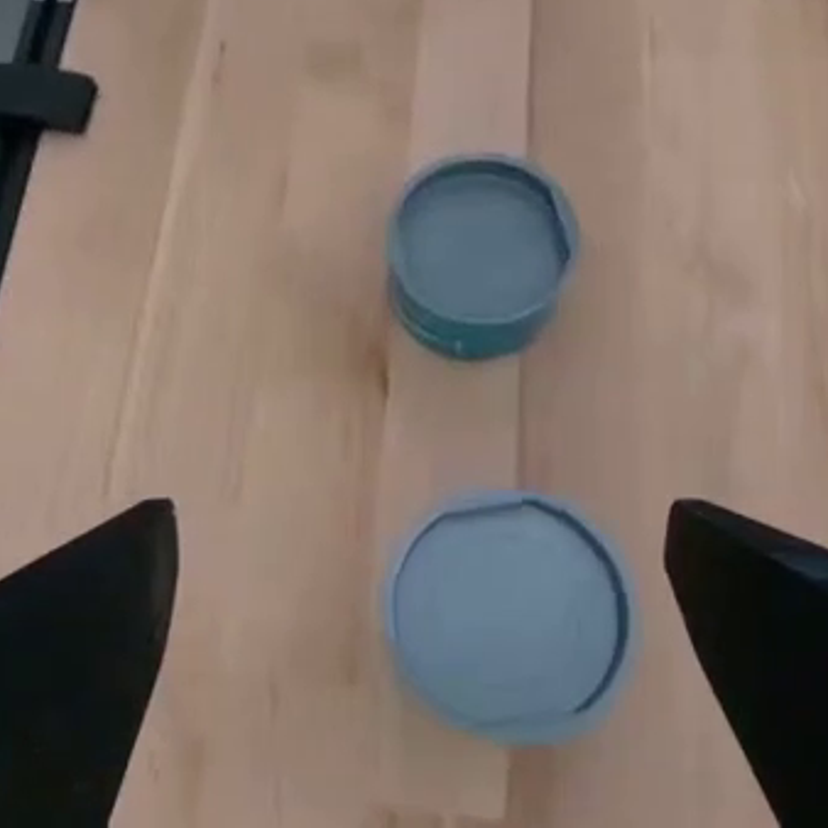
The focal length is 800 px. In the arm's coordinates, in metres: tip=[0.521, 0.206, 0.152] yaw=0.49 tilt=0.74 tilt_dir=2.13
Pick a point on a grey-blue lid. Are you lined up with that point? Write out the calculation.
Grey-blue lid: pixel (508, 594)
Going straight down, the gripper lands at: (422, 610)
Gap right in the picture: about 0.022 m
Gap up in the picture: about 0.004 m
Picture right, in the arm's axes = (cos(yaw), sin(yaw)) = (cos(0.49), sin(0.49)) = (0.882, 0.471)
Picture up, in the arm's axes = (-sin(yaw), cos(yaw)) = (-0.471, 0.882)
Move = gap right * picture right + gap up * picture up = 0.022 * (0.882, 0.471) + 0.004 * (-0.471, 0.882) = (0.018, 0.014) m
New position = tip + move = (0.521, 0.206) + (0.018, 0.014) = (0.539, 0.220) m
Distance to move = sqrt(0.018^2 + 0.014^2) = 0.023 m
Lined up (within 0.02 m)? 0.023 >= 0.02, so no
